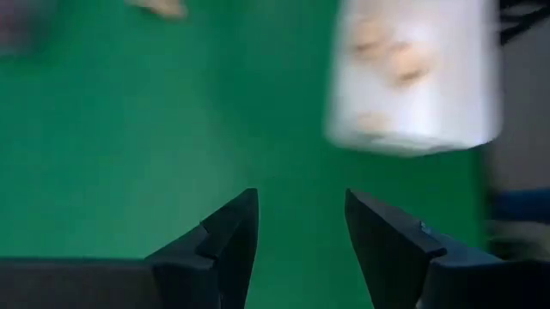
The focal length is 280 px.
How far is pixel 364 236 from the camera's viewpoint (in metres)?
0.09

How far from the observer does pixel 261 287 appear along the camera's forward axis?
28.0 cm

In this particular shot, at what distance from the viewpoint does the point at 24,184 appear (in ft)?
0.88

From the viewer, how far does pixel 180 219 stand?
0.28 m

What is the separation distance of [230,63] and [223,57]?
0.01 metres

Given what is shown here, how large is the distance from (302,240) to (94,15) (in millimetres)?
342

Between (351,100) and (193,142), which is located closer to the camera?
(193,142)

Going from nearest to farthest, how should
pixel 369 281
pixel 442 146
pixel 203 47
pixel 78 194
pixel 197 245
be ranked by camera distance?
pixel 197 245, pixel 369 281, pixel 442 146, pixel 78 194, pixel 203 47

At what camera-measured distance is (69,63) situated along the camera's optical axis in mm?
298

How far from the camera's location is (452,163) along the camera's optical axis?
33.3 cm

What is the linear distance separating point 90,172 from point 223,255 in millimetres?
280

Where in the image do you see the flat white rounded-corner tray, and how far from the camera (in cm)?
(447, 105), 27.9 cm

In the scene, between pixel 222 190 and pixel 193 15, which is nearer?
pixel 222 190

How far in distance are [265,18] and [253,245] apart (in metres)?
0.32

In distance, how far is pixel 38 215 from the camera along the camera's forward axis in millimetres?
266

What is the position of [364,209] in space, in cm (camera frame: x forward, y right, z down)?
(8.7, 2.7, 1.6)

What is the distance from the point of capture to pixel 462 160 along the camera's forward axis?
33.6cm

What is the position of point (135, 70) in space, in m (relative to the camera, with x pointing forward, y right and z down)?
(0.306, -0.157, -0.096)
